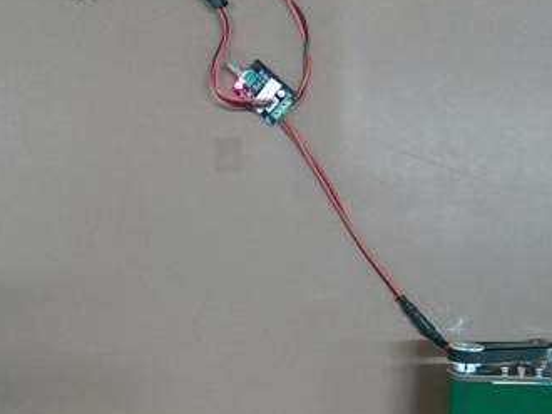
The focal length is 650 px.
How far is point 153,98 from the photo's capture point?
1.860 feet

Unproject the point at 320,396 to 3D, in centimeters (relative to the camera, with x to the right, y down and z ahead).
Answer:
(4.0, 17.3, 58.9)

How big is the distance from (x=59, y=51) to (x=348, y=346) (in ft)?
1.200

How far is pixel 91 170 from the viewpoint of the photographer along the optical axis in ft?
1.842

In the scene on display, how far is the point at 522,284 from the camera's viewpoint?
60.8 cm

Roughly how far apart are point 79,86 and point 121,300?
0.192m

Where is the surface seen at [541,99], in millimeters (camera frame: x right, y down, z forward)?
(233, -93, 606)

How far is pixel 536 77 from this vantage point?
0.605 m

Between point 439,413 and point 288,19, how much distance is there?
38.0 cm

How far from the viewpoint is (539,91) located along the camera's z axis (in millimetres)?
606

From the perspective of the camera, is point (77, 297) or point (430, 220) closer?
point (77, 297)

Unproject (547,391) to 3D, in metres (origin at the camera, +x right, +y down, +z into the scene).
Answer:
(0.221, 0.151, 0.541)

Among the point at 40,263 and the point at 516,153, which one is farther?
the point at 516,153

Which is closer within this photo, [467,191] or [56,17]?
[56,17]

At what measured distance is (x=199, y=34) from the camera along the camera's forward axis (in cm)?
57.1

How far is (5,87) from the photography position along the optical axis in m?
0.552

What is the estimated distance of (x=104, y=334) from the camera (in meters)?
0.565

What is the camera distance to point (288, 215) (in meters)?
0.582

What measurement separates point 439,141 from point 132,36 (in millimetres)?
284

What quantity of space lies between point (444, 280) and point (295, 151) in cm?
17.8

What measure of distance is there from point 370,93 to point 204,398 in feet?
1.015
